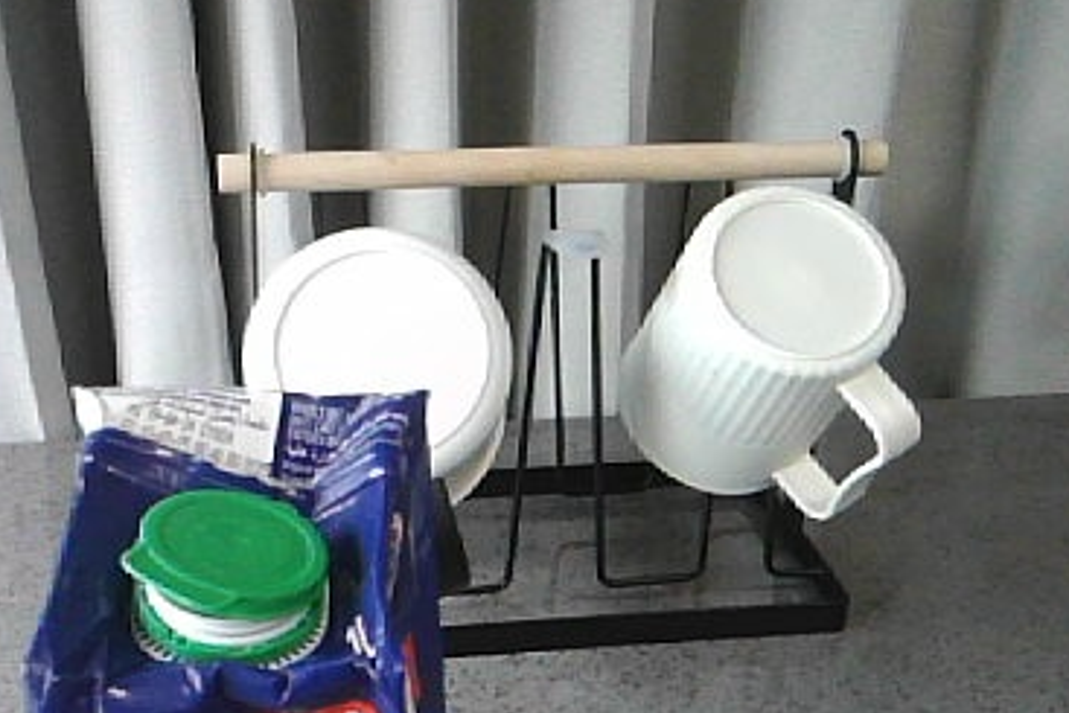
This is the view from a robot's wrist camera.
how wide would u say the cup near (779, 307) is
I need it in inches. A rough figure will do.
4
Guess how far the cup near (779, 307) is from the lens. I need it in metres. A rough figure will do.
0.48
